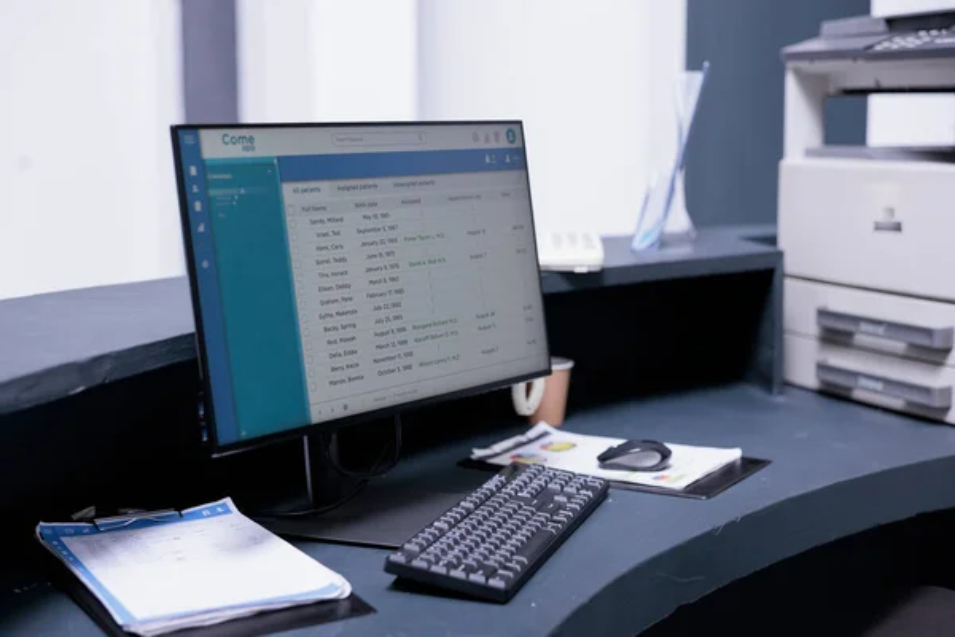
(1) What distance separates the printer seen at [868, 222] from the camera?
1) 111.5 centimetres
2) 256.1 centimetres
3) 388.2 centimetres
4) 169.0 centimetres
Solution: 2)
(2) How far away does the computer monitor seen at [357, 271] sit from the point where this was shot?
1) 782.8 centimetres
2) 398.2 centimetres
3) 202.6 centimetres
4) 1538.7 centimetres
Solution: 3)
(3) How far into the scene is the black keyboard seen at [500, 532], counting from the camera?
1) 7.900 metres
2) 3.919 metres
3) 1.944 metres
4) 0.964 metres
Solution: 3)
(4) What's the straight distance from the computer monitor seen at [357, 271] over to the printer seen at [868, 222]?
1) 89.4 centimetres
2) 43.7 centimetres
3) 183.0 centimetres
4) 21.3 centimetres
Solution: 1)
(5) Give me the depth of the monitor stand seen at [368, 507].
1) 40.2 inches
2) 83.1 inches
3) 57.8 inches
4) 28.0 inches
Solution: 2)
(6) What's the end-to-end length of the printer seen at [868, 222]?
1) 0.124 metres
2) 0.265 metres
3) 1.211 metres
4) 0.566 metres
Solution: 4)
